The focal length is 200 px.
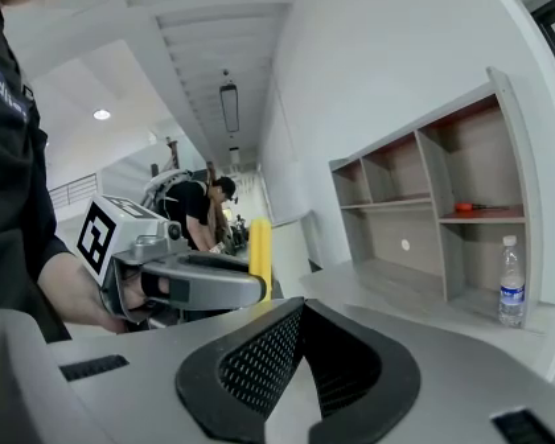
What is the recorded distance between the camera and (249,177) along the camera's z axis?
178.36 inches

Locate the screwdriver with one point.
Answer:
[260,250]

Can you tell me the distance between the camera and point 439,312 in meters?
0.411

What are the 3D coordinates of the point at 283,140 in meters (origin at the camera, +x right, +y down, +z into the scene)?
(0.052, -0.894, 2.092)

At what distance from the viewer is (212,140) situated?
12.539 ft

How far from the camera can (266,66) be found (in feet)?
6.773

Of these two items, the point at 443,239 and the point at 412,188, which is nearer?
the point at 443,239

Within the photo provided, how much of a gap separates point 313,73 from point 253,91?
69.78 inches

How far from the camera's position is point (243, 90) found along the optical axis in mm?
2473

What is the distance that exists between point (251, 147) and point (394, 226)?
404.8 cm

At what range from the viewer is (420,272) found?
2.101ft

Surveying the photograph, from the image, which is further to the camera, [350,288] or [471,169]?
[350,288]

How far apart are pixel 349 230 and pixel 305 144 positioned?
2.887 ft

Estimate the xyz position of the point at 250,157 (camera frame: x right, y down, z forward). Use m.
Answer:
(-0.618, -1.400, 4.277)

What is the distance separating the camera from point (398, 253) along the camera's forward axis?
0.772m

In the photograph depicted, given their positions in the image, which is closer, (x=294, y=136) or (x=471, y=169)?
(x=471, y=169)

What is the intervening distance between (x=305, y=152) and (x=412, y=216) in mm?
1141

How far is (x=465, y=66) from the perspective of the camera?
11.42 inches
